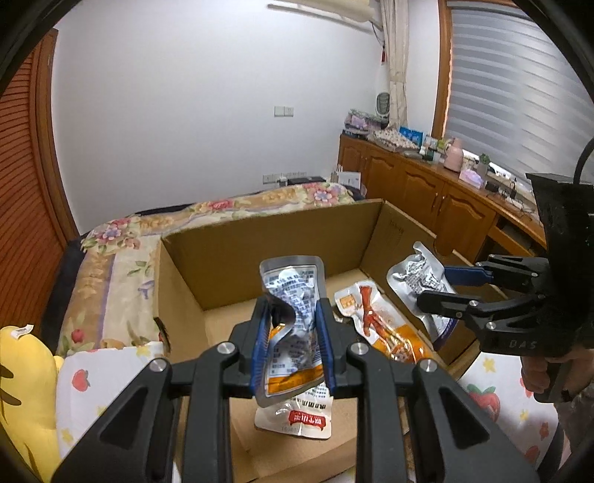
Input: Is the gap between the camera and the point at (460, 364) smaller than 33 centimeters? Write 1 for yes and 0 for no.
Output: 1
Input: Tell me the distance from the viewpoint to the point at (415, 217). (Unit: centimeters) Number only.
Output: 144.2
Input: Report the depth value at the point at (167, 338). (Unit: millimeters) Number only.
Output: 134
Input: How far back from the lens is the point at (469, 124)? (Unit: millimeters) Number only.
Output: 1167
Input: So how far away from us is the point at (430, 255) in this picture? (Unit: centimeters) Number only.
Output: 18.8
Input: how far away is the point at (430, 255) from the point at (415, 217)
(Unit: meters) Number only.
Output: 1.463
